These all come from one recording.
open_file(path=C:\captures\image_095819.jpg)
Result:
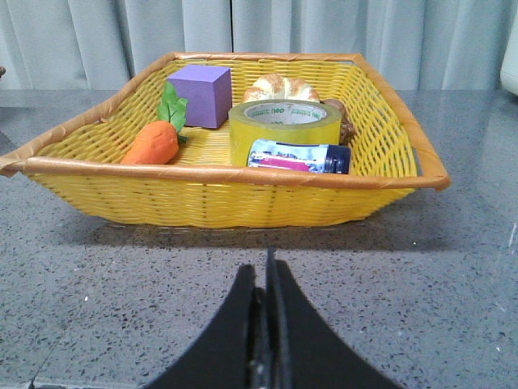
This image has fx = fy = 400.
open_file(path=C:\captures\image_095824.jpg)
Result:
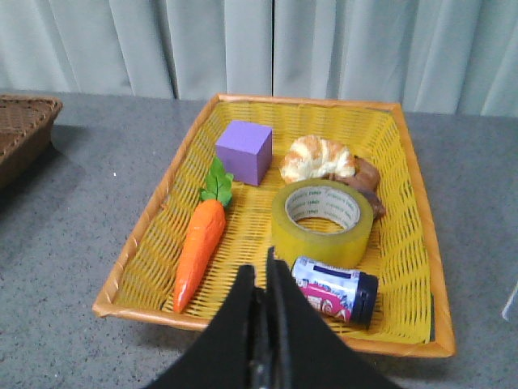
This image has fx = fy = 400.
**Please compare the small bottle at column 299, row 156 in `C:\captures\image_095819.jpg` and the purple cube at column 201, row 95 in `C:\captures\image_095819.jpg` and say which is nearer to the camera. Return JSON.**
{"answer": "small bottle"}

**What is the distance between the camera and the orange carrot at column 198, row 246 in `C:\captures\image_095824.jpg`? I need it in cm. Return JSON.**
{"answer_cm": 42.2}

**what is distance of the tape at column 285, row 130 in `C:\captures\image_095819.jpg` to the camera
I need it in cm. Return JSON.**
{"answer_cm": 34.5}

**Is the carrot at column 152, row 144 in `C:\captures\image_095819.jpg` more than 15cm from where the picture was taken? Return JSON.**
{"answer": true}

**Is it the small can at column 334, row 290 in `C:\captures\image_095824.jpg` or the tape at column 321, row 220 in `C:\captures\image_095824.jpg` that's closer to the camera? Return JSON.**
{"answer": "small can"}

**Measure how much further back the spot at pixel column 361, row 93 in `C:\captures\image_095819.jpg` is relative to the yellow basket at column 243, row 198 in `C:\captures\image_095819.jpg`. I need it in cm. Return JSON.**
{"answer_cm": 21.6}

